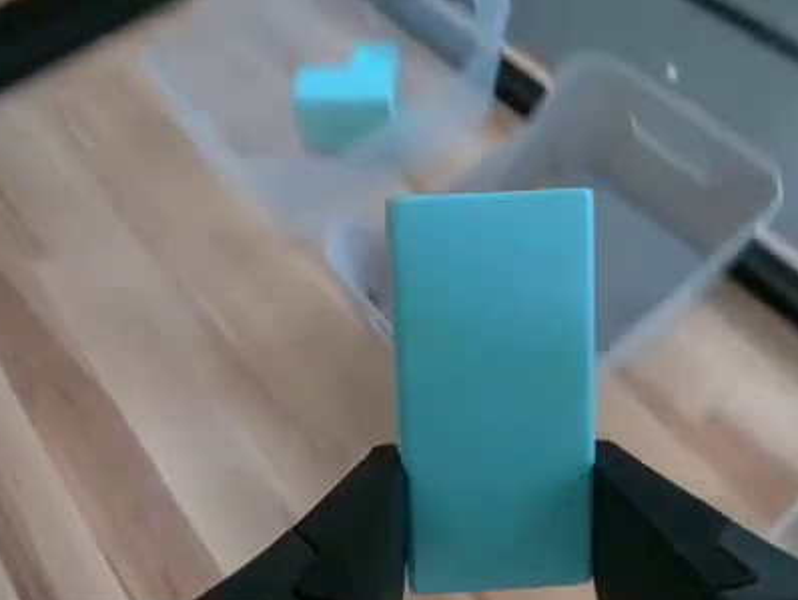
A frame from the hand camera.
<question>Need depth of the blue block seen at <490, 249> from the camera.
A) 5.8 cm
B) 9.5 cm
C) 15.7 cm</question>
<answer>B) 9.5 cm</answer>
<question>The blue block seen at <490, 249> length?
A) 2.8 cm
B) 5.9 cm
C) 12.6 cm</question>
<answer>B) 5.9 cm</answer>
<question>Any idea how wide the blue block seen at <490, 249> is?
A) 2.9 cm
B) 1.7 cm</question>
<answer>A) 2.9 cm</answer>
